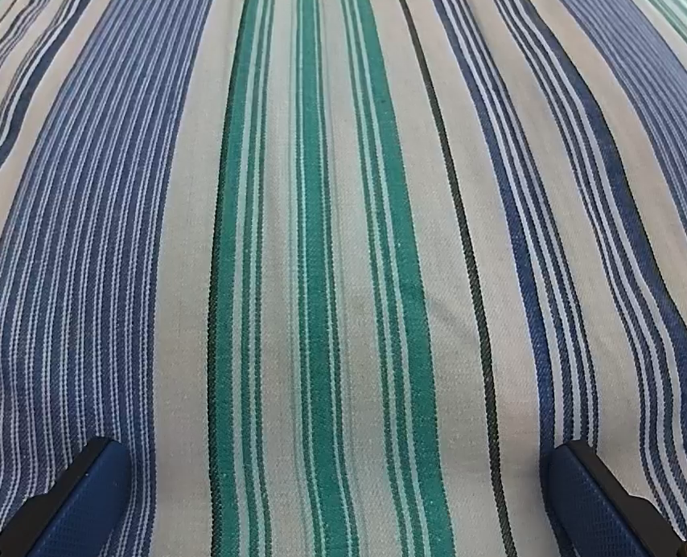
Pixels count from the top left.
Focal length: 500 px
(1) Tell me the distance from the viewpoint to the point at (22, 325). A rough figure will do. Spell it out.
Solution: one hundred five millimetres
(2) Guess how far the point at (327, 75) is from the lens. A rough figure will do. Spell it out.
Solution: one hundred forty-seven millimetres
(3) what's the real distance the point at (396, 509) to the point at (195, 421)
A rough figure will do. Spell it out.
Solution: forty-seven millimetres
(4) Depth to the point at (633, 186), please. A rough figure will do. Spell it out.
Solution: one hundred thirty-four millimetres
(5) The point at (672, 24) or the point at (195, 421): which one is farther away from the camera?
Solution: the point at (672, 24)
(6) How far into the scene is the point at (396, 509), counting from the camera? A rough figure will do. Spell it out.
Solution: ninety-four millimetres
